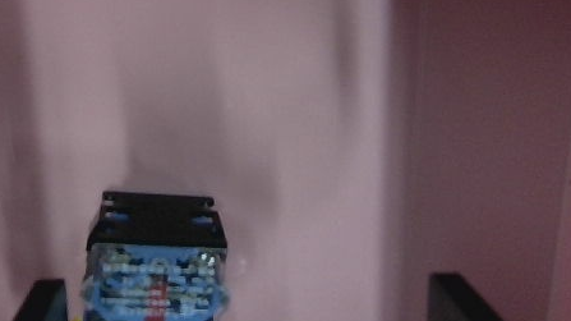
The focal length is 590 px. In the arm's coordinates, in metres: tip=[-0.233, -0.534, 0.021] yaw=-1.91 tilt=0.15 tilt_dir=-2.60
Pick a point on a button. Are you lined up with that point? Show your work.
Button: at (159, 292)
Going straight down, the gripper lands at: (233, 260)
Error right in the picture: about -0.023 m
Error up in the picture: about 0.009 m, after correcting for the viewing angle (in raw pixels, the point is below the landing spot)
Picture right, in the arm's axes = (cos(yaw), sin(yaw)) = (cos(-1.91), sin(-1.91)) = (-0.333, -0.943)
Picture up, in the arm's axes = (-sin(yaw), cos(yaw)) = (0.943, -0.333)
Move = error right * picture right + error up * picture up = -0.023 * (-0.333, -0.943) + 0.009 * (0.943, -0.333) = (0.016, 0.019) m
Target = tip + move = (-0.233, -0.534) + (0.016, 0.019) = (-0.217, -0.515) m
Distance to move = sqrt(0.016^2 + 0.019^2) = 0.025 m
Lined up (within 0.02 m)? 0.025 >= 0.02, so no
